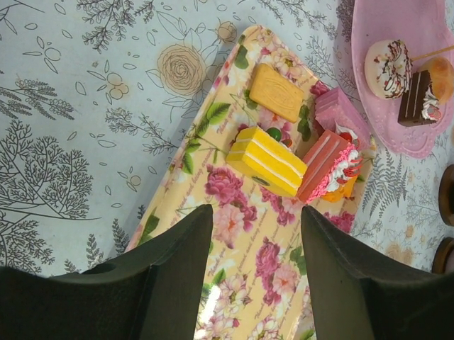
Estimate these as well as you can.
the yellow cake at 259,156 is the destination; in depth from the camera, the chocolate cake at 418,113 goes closer
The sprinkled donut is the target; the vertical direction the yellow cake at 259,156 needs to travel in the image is up.
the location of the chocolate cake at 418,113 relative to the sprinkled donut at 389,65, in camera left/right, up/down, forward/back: 6.0 cm to the right, 4.3 cm down and 5.4 cm forward
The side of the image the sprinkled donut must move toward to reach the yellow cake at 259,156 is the left.
